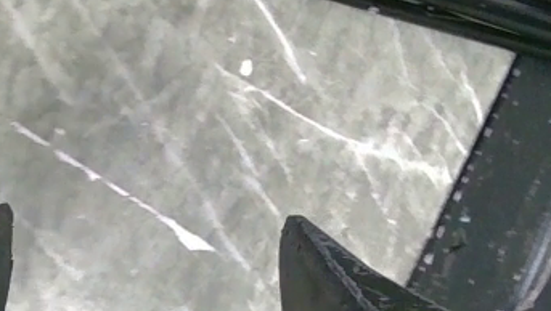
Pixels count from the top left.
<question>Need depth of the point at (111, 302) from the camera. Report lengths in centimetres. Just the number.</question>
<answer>30.6</answer>
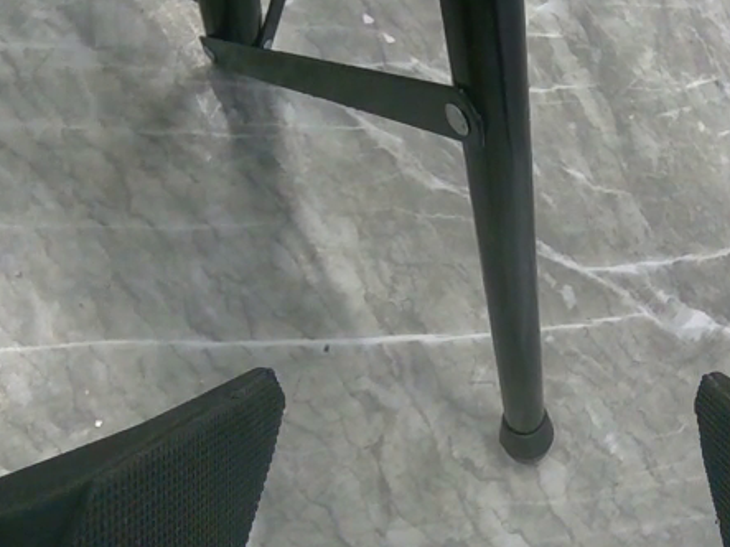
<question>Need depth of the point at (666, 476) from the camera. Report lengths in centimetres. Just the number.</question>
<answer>25.5</answer>
